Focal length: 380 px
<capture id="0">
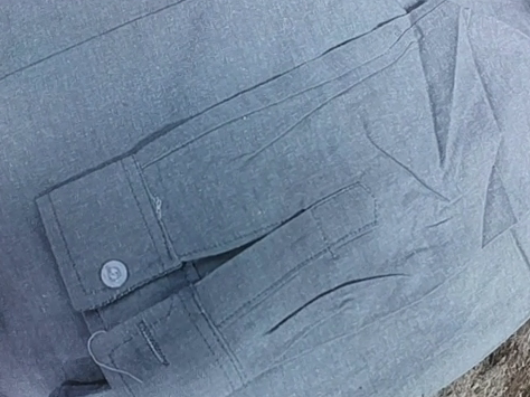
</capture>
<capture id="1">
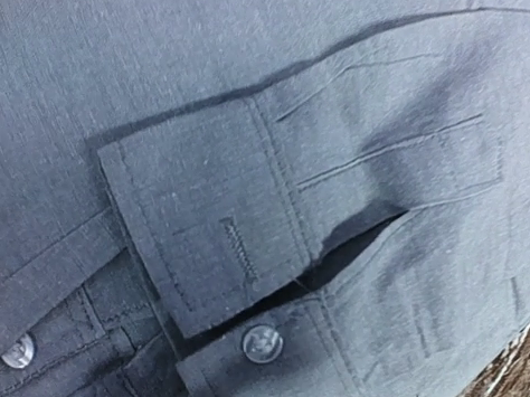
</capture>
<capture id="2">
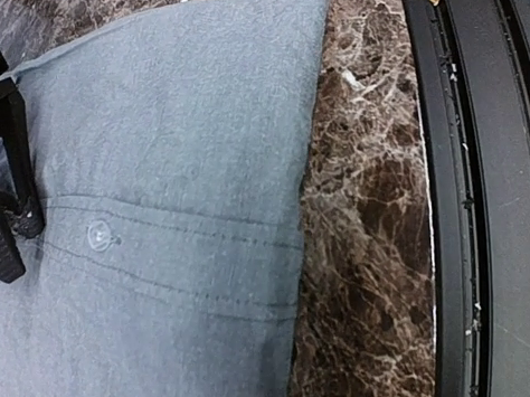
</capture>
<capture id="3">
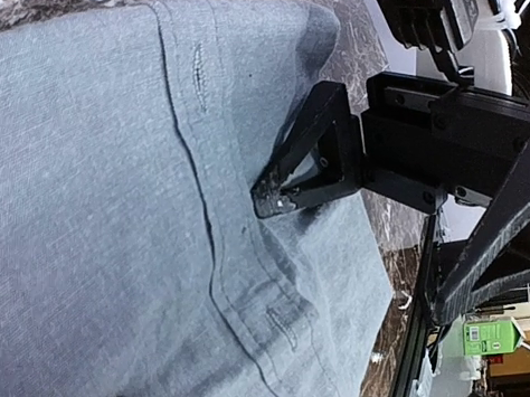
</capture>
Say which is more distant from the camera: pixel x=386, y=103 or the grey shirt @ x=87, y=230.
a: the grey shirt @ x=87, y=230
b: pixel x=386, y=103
b
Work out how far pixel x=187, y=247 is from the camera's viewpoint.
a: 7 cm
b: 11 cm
b
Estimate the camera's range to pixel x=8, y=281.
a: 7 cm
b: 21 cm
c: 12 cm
a
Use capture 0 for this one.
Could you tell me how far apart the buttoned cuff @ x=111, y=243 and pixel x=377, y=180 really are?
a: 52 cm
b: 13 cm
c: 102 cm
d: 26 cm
b
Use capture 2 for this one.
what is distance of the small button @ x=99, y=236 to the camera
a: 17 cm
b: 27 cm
a
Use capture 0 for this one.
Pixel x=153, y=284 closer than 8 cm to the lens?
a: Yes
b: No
b
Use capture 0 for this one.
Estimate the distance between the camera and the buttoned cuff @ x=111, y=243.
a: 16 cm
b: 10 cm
a
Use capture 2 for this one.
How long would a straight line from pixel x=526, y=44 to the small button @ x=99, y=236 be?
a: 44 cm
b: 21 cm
b
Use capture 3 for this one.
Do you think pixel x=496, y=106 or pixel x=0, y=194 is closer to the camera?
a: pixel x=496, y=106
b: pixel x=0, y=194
b
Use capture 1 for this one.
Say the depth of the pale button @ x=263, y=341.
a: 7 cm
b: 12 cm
b
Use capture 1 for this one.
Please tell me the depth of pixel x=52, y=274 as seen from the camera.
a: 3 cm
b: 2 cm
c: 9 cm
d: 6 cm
c
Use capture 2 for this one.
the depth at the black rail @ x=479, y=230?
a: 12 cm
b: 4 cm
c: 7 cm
a
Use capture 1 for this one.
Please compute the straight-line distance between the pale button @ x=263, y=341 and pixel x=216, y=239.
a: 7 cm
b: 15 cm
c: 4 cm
c
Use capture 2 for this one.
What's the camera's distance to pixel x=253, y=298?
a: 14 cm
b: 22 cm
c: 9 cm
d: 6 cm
a
